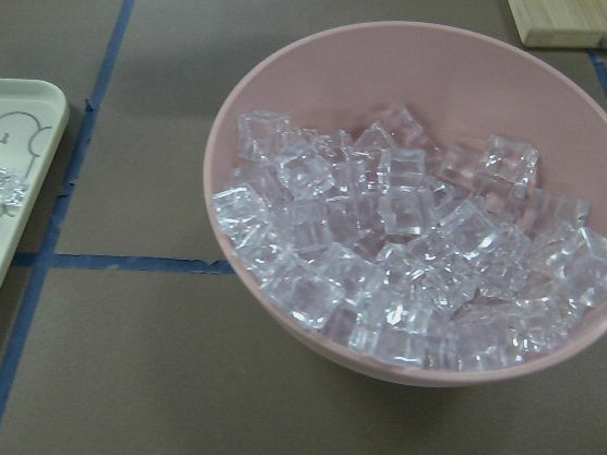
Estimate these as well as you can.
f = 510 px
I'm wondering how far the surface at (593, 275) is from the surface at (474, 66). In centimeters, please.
approx 13.3 centimeters
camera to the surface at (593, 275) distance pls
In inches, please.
8.7 inches.
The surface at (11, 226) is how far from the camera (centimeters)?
32.5 centimeters from the camera.
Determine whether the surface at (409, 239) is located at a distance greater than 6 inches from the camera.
yes
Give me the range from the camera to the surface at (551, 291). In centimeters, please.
It's roughly 23.3 centimeters from the lens.
